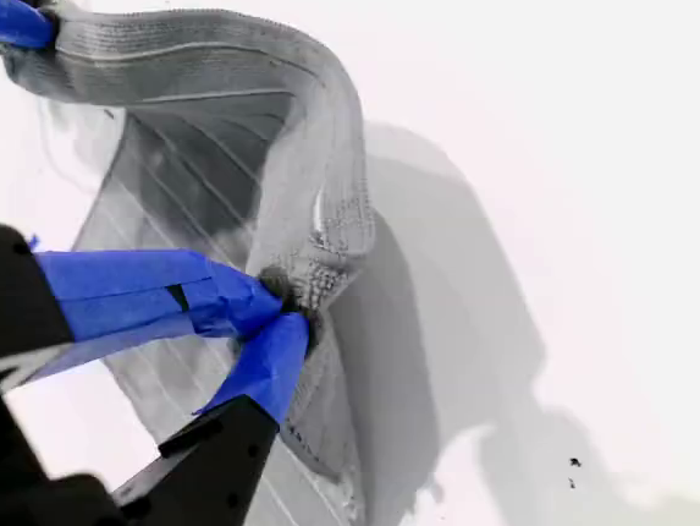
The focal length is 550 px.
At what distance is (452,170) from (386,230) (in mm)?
44

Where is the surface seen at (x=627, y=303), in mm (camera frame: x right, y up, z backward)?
(104, -15, -211)

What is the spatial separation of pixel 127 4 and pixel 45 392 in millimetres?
326

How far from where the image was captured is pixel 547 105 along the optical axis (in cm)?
22.5

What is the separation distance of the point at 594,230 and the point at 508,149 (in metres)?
0.049

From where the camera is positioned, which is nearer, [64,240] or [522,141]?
[522,141]

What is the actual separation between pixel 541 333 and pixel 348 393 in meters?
0.104

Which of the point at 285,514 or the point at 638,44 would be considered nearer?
the point at 638,44

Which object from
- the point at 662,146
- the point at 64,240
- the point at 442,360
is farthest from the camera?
the point at 64,240

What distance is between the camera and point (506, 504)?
23.7cm

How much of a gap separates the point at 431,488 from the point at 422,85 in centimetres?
18.8

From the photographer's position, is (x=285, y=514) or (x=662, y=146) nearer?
(x=662, y=146)

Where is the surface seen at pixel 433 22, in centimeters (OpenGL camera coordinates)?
(3.9, 11.2, -25.8)

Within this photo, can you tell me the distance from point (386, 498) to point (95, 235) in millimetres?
288

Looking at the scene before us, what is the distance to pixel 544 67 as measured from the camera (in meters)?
0.225

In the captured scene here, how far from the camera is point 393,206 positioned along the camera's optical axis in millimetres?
272

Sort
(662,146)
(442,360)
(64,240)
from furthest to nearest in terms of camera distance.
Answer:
(64,240)
(442,360)
(662,146)

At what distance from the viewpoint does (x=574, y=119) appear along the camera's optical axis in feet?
0.719

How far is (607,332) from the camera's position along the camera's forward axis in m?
0.215

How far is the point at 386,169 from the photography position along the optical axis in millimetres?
274

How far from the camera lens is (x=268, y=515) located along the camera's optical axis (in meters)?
0.311

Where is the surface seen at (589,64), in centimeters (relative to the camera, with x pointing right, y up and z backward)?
(9.2, 7.7, -21.5)

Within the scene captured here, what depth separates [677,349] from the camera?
20.1 centimetres
